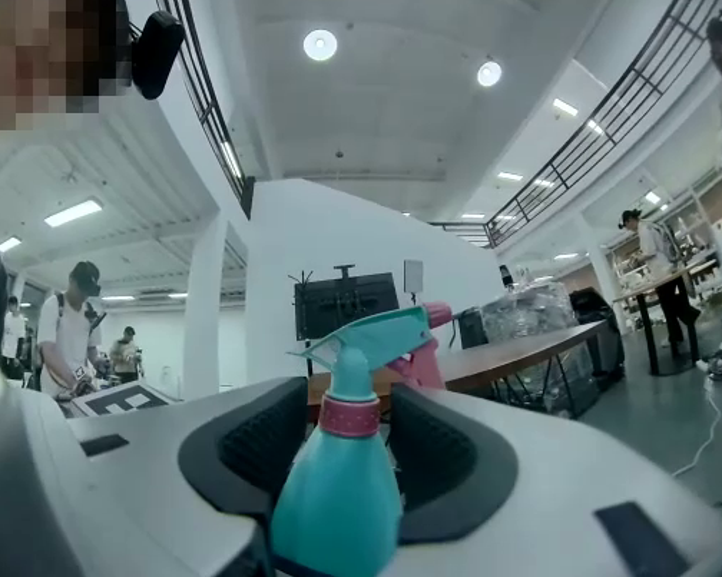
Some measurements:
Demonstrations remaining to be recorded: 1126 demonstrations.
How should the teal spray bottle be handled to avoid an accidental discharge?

It should be held gently around its body, without squeezing the trigger.

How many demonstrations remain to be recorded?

There are 1126 demonstrations remaining to be recorded.

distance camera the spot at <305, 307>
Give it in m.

about 2.2 m

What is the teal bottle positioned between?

The teal bottle is between the two dark jaws of the gripper.

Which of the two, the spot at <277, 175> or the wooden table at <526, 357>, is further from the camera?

the spot at <277, 175>

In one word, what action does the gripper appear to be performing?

Grasping

